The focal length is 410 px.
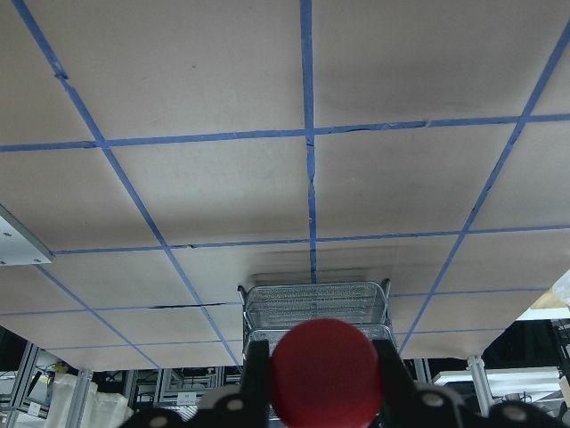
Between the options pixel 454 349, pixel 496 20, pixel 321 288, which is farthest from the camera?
pixel 454 349

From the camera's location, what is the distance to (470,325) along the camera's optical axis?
996mm

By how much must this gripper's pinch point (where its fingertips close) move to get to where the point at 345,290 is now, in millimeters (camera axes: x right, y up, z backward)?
(95, -87, -622)

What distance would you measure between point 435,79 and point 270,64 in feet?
0.541

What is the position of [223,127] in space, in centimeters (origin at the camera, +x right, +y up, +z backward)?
(-7.3, 9.5, -45.9)

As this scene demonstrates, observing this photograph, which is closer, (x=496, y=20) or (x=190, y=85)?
(x=496, y=20)

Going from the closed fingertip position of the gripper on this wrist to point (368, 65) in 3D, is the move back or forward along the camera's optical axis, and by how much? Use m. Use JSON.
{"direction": "forward", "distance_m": 0.235}

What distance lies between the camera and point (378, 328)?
828 millimetres

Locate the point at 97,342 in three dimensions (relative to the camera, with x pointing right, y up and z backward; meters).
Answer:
(-0.489, -0.331, -1.051)

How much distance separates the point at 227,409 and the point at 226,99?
1.190ft

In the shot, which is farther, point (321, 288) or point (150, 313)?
point (150, 313)

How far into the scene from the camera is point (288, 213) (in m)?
0.598

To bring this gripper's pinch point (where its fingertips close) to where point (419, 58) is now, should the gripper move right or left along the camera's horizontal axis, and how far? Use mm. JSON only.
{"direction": "right", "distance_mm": 111}

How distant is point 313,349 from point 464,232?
57.8 centimetres

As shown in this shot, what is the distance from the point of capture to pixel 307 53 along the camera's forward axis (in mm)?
384

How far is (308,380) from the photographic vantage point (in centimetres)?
12.8

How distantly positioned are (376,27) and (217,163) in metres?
0.241

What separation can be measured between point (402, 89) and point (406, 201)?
200 mm

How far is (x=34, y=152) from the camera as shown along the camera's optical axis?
1.595ft

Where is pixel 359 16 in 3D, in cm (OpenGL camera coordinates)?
(6.1, 17.0, -35.5)

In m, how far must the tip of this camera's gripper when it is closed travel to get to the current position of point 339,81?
0.315

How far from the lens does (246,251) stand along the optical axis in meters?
0.688

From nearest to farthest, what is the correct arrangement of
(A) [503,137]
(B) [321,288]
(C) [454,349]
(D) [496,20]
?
(D) [496,20], (A) [503,137], (B) [321,288], (C) [454,349]

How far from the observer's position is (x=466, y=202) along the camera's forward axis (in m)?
0.581

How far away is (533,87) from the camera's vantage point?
41.9 centimetres

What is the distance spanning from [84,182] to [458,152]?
47.2cm

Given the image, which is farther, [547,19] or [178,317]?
[178,317]
